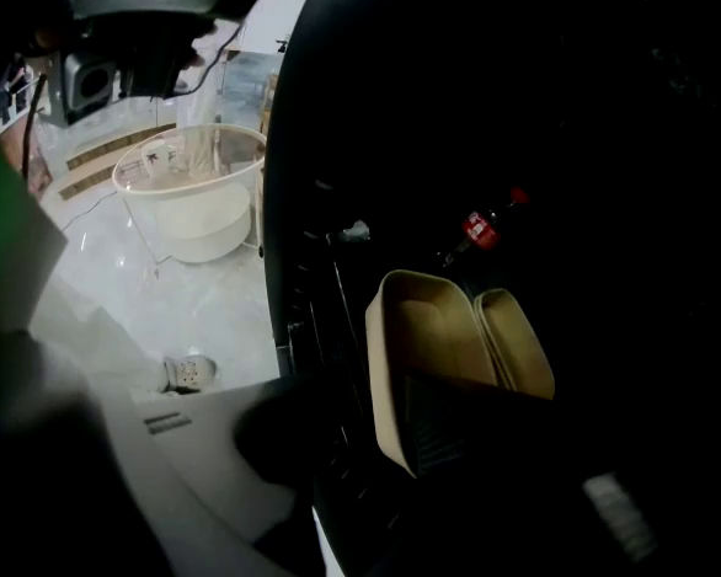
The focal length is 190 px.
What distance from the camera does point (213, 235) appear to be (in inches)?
27.14

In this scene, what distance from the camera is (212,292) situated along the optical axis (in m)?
0.733

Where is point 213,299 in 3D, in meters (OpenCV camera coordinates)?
(-0.657, 0.055, 0.719)

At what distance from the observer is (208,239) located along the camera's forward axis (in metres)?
0.683

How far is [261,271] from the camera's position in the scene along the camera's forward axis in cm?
85.2

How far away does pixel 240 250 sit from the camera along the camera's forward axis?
0.868 m

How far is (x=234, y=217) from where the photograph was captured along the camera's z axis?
73.4cm

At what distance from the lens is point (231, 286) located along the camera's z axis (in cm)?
77.4

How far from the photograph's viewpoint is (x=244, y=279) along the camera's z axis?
31.67 inches

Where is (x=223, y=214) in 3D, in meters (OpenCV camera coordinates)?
(-0.615, -0.318, 0.693)

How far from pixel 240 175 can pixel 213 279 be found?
0.518 meters

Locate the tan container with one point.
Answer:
(436,336)
